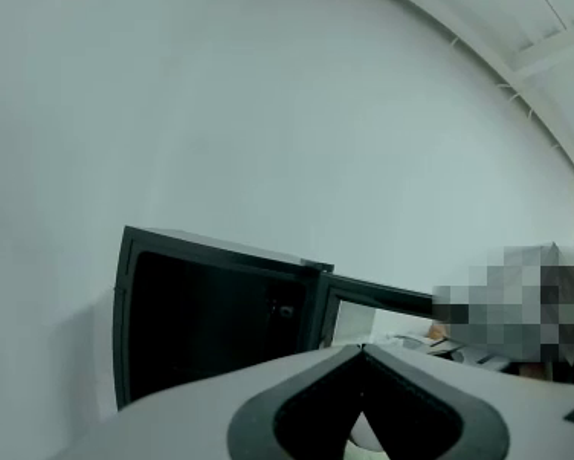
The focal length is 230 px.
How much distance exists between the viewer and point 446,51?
968mm

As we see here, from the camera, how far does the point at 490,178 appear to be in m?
1.02

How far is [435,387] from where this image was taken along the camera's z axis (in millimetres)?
56

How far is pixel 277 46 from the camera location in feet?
2.79

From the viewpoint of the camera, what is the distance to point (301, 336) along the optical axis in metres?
0.42

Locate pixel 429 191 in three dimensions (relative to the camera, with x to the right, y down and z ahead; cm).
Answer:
(68.1, -19.2, 96.0)

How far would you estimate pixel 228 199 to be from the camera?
0.85m

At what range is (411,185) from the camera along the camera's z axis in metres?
0.95

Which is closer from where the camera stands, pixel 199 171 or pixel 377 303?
pixel 377 303

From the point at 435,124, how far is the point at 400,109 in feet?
0.75

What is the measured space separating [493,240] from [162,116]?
1.80m

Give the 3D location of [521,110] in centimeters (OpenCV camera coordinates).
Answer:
(173.1, -97.2, 105.5)

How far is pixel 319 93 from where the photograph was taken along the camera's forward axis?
0.88m

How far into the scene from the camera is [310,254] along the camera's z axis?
0.90 metres

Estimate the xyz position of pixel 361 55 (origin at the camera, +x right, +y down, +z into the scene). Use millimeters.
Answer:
(301, -838, 903)

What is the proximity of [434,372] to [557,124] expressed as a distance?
2.56 meters

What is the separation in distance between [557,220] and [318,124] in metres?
2.25

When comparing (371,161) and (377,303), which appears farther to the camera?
(371,161)

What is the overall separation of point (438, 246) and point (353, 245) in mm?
483

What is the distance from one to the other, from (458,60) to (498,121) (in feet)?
1.64

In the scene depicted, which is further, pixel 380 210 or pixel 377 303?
pixel 380 210
